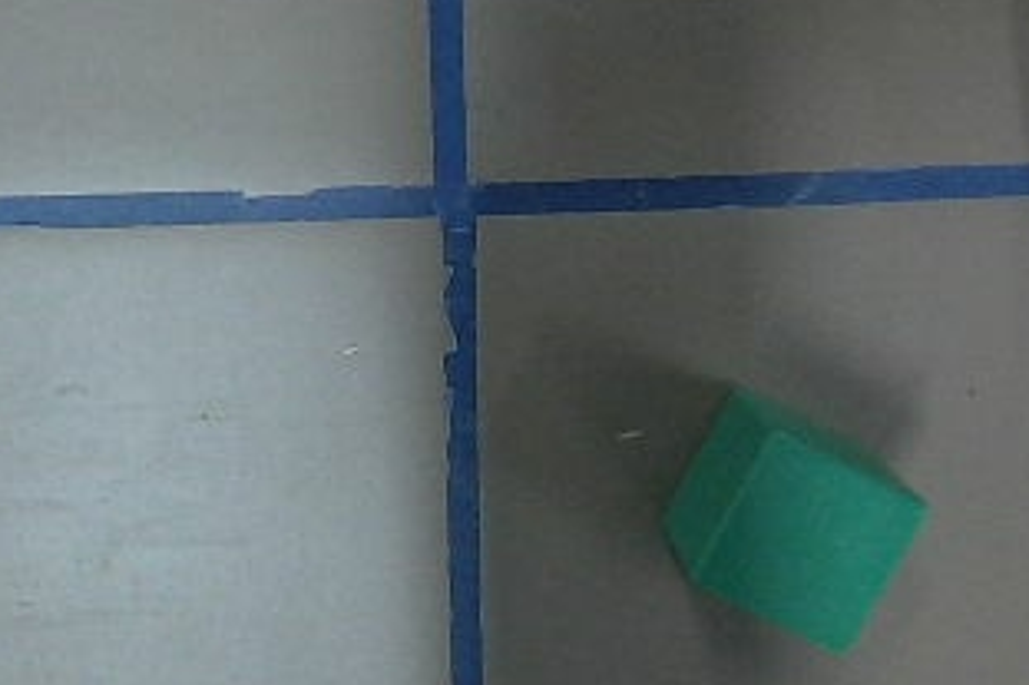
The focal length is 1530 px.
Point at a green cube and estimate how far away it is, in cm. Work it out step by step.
Position in the image: (789, 524)
Edge pixels: (689, 467), (893, 578)
Apparent span = √((893 - 689)² + (578 - 467)²) = 232 px
Actual span ≈ 6.4 cm
Distance = focal length · actual span / apparent span = 1530 · 6.4 / 232 = 42.2 cm
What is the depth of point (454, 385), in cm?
46.6
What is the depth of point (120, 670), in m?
0.484
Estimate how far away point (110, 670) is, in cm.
48.4
